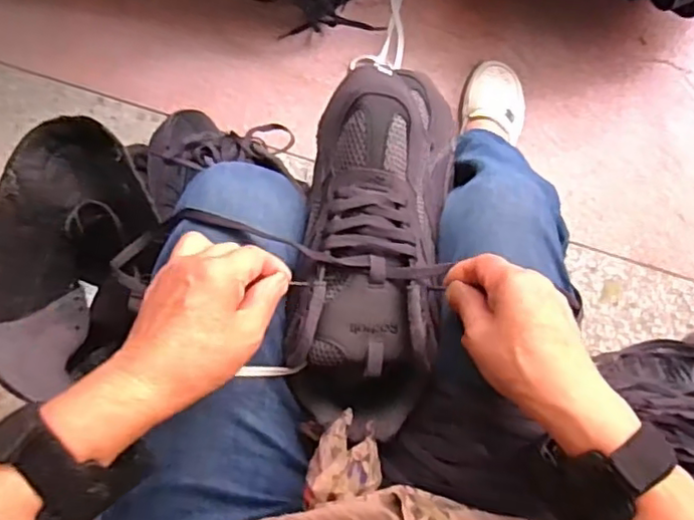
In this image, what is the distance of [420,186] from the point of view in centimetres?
46.9

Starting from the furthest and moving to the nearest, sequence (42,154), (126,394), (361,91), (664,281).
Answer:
(664,281) → (42,154) → (361,91) → (126,394)

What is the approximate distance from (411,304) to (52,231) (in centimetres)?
33.7

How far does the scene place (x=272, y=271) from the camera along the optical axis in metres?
0.393

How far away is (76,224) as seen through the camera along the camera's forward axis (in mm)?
564

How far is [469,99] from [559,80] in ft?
0.532

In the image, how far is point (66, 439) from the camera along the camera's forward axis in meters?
0.295

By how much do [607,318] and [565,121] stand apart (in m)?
0.290

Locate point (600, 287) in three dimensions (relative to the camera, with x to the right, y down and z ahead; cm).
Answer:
(36.0, 3.9, 88.6)

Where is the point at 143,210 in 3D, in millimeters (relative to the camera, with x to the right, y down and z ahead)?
(-169, -41, 533)

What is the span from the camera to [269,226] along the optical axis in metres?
0.444

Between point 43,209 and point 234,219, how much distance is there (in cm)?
20.9

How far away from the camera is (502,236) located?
444 millimetres

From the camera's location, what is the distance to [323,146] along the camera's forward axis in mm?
465

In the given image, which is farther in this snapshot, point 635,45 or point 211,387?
point 635,45

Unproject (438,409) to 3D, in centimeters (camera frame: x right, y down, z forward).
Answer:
(6.3, 10.3, 43.4)

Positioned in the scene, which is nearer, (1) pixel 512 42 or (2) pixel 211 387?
(2) pixel 211 387

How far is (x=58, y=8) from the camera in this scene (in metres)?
0.889

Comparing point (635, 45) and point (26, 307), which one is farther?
point (635, 45)

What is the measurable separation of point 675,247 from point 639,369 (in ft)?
0.772

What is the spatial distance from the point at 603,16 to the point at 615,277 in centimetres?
37.8

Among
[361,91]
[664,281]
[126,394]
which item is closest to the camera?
[126,394]

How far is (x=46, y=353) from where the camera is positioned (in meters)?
0.557
